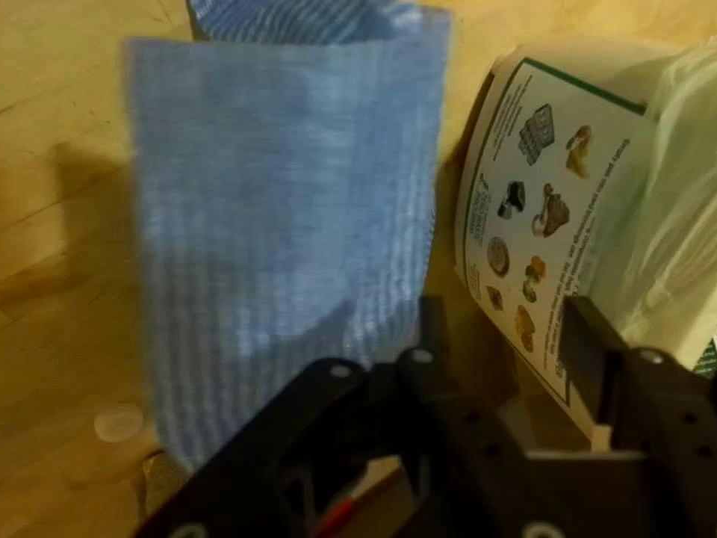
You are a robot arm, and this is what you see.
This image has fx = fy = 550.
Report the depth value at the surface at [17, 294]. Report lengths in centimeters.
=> ~30.4 cm
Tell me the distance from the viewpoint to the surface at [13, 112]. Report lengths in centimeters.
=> ~25.7 cm
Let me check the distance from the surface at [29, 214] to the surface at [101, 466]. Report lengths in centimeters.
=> ~20.4 cm
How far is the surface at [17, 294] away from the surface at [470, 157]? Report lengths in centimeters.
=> ~27.6 cm
